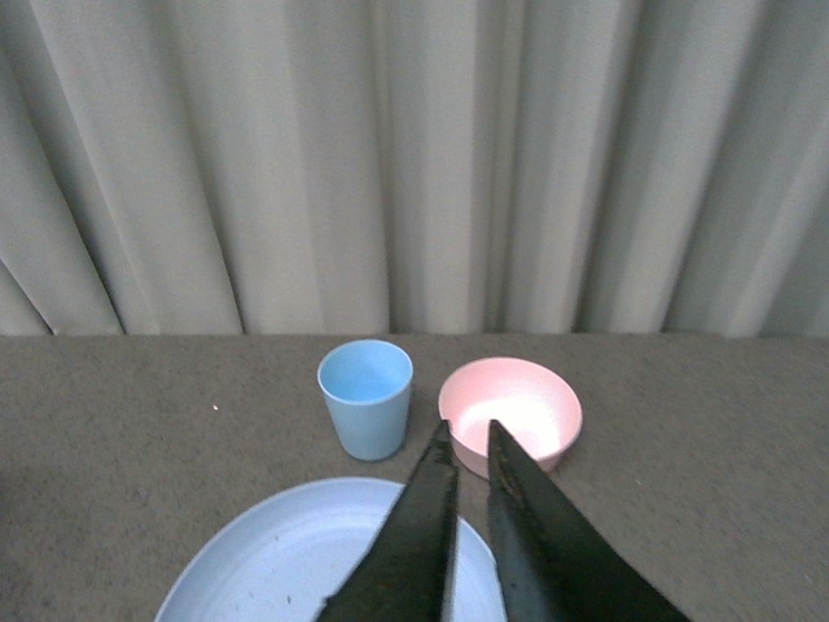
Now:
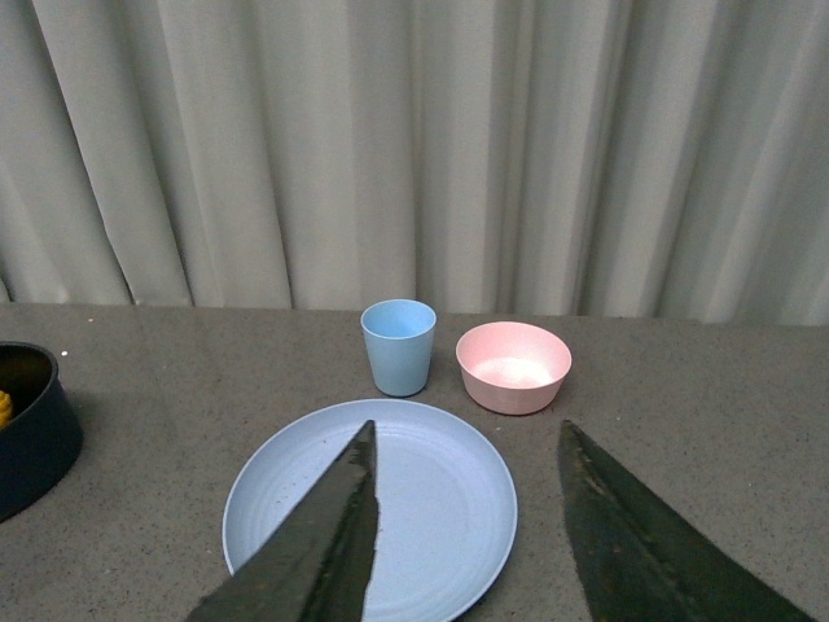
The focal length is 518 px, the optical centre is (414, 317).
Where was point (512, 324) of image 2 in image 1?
[506, 360]
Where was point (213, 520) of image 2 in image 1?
out of view
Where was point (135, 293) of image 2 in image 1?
[49, 321]
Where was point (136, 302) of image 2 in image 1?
[53, 331]
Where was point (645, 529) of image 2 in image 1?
on the gripper
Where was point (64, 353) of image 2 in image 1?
out of view
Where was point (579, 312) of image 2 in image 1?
[581, 326]
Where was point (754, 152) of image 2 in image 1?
[803, 140]
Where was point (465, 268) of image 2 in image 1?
[448, 283]
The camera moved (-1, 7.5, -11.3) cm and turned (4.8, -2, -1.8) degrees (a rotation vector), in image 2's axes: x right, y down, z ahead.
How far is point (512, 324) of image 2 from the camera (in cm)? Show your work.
Same point in image 1: (506, 360)
Lens distortion: small
Corrected for the turn = (506, 360) rotated by (-4.8, 2, 1.8) degrees = (524, 408)
Disparity in y = 408 - 324 = 84 px
Pixels from centre = 408 - 317 = 91 px
Depth = (focal length × move down - pixels from centre × move ahead) / disparity = (518 × 7.5 - 91 × (-11.3)) / 84 = (3885 - (-1028.3)) / 84 = 4913.3 / 84 = 58.5 cm
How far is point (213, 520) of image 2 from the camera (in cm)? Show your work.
Same point in image 1: out of view, so can't triangulate
Estimated depth ≈ 41.8 cm
